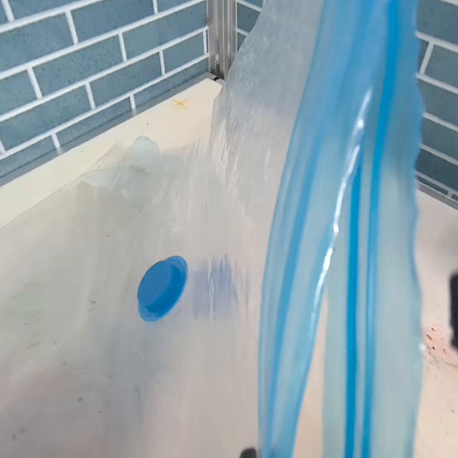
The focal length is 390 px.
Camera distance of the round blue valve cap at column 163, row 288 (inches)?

That's 14.4 in.

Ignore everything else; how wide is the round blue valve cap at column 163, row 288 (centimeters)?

It measures about 4.1 cm.

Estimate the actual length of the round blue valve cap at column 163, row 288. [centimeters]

I'd say 6.5 cm.

